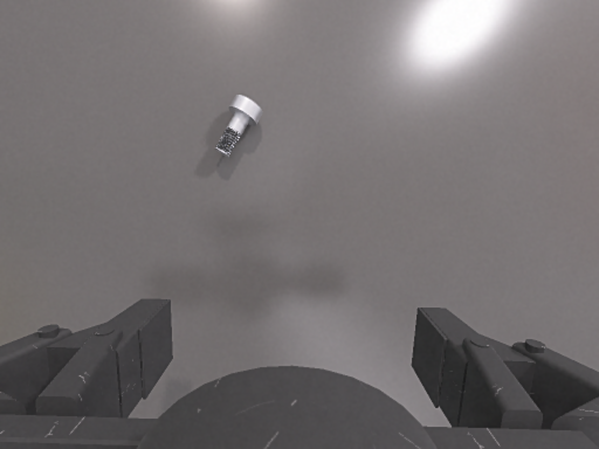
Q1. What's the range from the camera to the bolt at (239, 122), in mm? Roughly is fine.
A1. Approximately 149 mm.

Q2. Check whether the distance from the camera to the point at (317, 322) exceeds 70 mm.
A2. Yes.

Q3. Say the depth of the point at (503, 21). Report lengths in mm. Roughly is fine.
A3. Approximately 188 mm.

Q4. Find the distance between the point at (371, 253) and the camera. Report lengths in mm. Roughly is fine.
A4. Approximately 173 mm.

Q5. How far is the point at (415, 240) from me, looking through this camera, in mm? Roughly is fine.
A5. Approximately 177 mm.

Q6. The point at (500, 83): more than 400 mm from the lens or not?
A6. No.

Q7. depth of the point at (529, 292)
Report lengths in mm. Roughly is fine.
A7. Approximately 191 mm.

